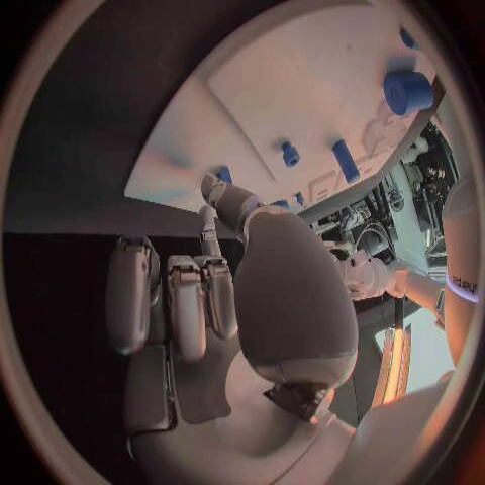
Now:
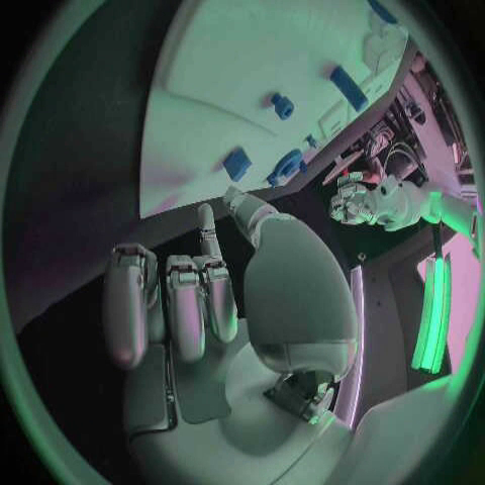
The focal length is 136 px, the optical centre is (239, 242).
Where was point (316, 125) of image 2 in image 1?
[307, 186]
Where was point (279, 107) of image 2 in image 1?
[287, 154]
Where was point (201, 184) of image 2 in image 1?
[193, 193]
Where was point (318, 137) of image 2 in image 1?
[306, 197]
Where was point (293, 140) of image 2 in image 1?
[285, 192]
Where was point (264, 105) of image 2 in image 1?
[275, 148]
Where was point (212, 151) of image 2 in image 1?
[215, 166]
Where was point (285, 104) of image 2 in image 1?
[293, 154]
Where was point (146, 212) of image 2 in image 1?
[130, 192]
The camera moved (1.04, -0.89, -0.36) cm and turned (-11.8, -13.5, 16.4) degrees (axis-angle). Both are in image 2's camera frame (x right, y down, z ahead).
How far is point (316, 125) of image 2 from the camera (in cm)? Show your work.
Match in image 1: (307, 186)
Lens distortion: too large to triangulate
Depth ≈ 17.3 cm
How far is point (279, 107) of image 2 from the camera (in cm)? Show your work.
Match in image 1: (287, 154)
Lens distortion: too large to triangulate
Depth ≈ 7.8 cm
